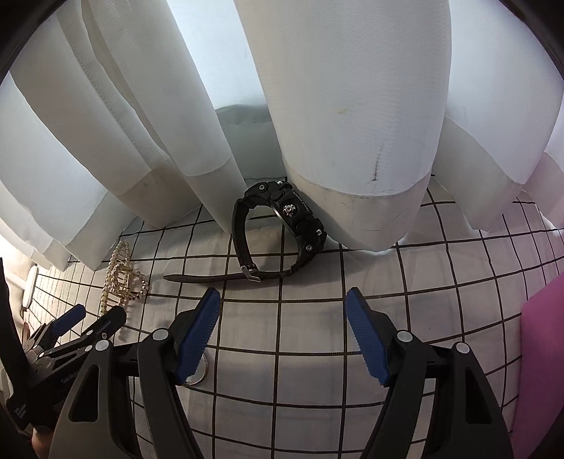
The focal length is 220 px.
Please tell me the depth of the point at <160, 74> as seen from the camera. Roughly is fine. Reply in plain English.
Around 8cm.

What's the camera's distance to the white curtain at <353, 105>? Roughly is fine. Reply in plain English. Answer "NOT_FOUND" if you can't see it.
6cm or so.

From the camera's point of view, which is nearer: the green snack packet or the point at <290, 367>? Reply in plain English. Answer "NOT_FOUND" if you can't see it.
NOT_FOUND

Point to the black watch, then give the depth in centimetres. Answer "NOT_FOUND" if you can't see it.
<279, 232>, 18cm

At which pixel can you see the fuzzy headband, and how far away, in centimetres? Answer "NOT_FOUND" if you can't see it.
NOT_FOUND

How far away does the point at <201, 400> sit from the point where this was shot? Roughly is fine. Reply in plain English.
I'd estimate 13cm.

